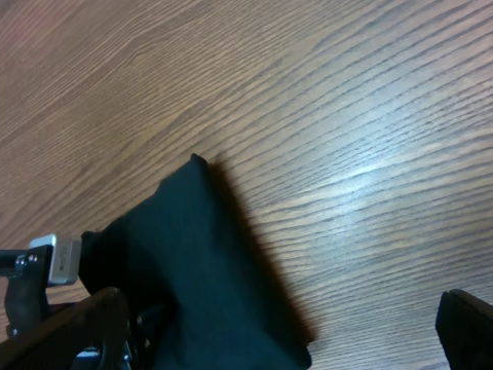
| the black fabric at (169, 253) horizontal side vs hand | left |
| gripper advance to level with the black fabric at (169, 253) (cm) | 19.2 |
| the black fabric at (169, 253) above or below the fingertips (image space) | above |
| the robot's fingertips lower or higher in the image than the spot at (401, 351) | higher |
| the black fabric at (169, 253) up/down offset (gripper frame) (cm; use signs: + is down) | 12.4 |
